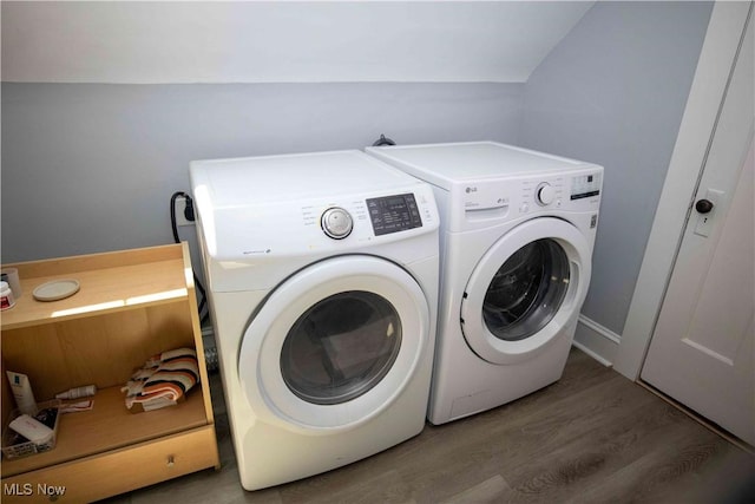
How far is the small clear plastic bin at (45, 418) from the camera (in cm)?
120.0
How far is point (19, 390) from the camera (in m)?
1.29
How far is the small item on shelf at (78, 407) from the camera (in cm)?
136.2
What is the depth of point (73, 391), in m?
1.42
